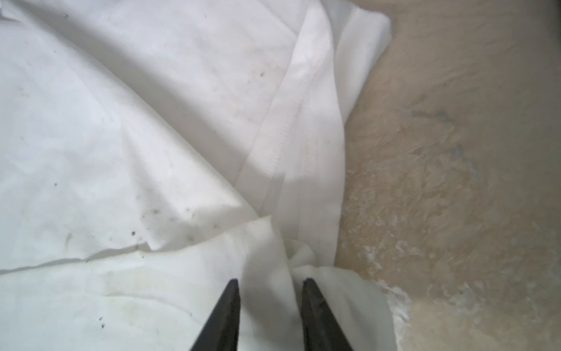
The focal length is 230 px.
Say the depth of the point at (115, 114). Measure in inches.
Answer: Around 5.1 in.
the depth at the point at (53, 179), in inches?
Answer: About 5.8 in.
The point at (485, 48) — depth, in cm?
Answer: Close to 12.3 cm.
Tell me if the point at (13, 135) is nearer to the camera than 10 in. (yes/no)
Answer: Yes.
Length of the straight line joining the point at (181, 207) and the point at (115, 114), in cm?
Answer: Looks like 6.5 cm.
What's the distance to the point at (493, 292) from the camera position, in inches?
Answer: About 4.7 in from the camera.
